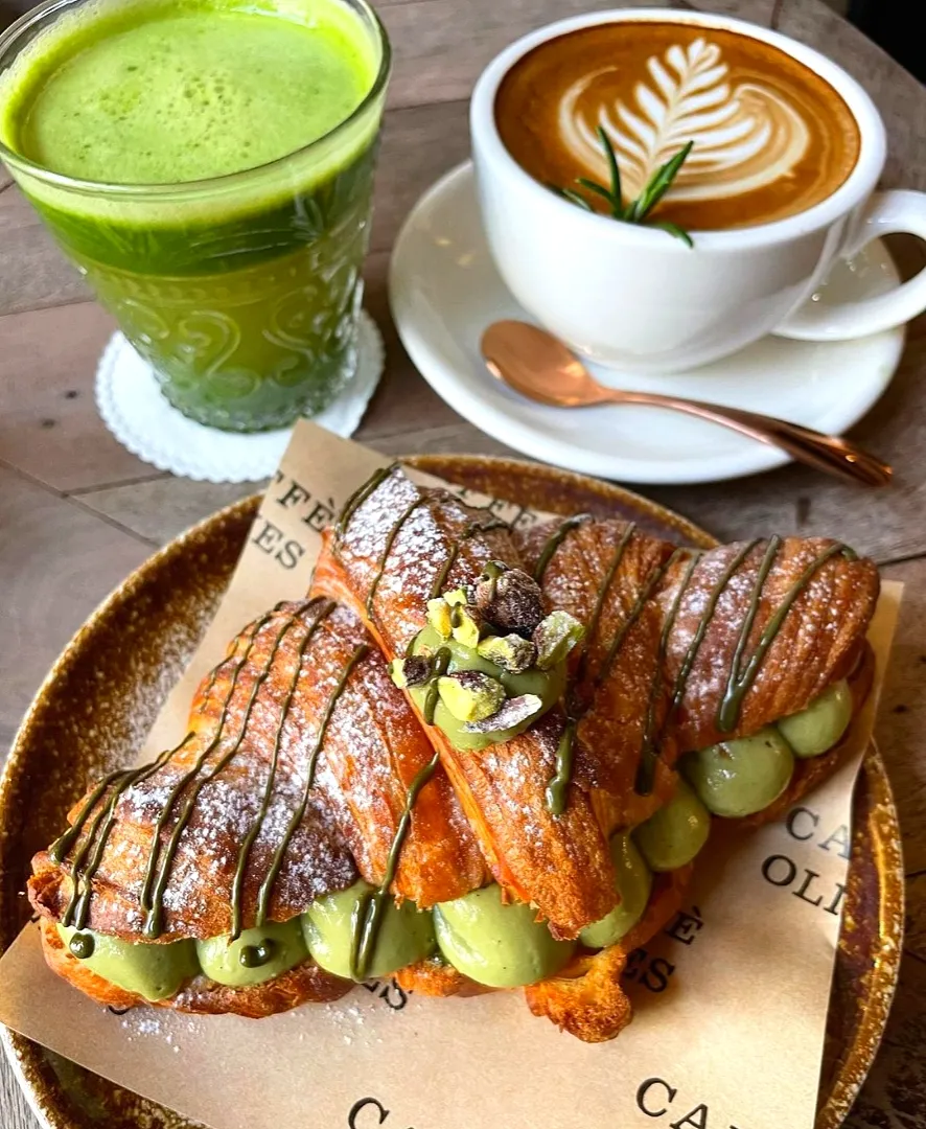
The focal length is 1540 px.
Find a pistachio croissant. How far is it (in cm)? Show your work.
Pixel: (463, 765)
Opposite edges: (43, 928), (876, 596)
Size in pixels = √((876 − 43)² + (928 − 596)²) = 897 px
True size ≈ 19.6 cm
Depth = focal length × true size / size in pixels = 1540 × 19.6 / 897 = 33.6 cm
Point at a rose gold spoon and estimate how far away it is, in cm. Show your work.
Pixel: (581, 390)
Opposite edges: (480, 346), (889, 475)
Size in pixels = √((889 − 480)² + (475 − 346)²) = 429 px
True size ≈ 12.3 cm
Depth = focal length × true size / size in pixels = 1540 × 12.3 / 429 = 44.2 cm
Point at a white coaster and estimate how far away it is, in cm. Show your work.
Pixel: (207, 443)
Opposite edges: (102, 421), (365, 408)
Size in pixels = √((365 − 102)² + (421 − 408)²) = 263 px
True size ≈ 7.5 cm
Depth = focal length × true size / size in pixels = 1540 × 7.5 / 263 = 43.9 cm
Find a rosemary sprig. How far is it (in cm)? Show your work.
Pixel: (617, 194)
Opposite edges: (548, 185), (664, 194)
Size in pixels = √((664 − 548)² + (194 − 185)²) = 116 px
True size ≈ 3.0 cm
Depth = focal length × true size / size in pixels = 1540 × 3.0 / 116 = 39.8 cm
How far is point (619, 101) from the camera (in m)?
0.429
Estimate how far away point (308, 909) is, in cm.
33.5
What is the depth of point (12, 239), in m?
0.482
